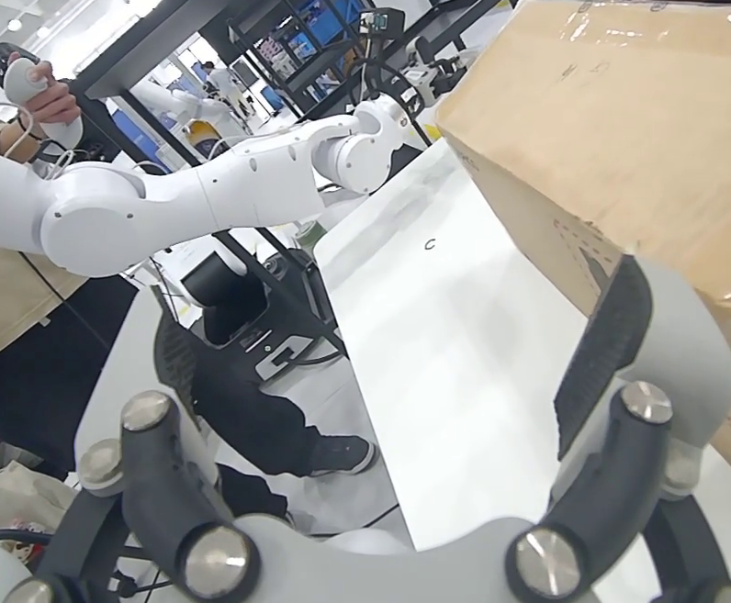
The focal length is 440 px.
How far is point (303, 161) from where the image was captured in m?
0.564

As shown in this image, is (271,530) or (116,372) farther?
(116,372)

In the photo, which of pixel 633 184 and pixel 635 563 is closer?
pixel 633 184

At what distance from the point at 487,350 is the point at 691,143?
256mm

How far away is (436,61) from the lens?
589mm

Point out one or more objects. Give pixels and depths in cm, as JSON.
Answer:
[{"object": "box", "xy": [710, 142], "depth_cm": 14.0}]

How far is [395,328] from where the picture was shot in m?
0.475

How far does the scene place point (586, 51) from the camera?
0.222 meters

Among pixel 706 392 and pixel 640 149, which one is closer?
pixel 706 392

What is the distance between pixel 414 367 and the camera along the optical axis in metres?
0.421

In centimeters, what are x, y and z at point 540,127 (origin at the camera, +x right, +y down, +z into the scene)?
(9.4, -9.1, 22.6)

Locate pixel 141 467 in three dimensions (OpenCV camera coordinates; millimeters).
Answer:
(-36, 27, 77)

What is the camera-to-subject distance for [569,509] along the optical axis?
0.219 feet

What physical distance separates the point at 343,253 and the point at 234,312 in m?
0.819

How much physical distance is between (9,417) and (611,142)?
0.884 metres

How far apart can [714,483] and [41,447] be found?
35.42 inches

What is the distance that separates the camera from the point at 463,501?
311mm

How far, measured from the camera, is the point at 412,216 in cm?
61.7
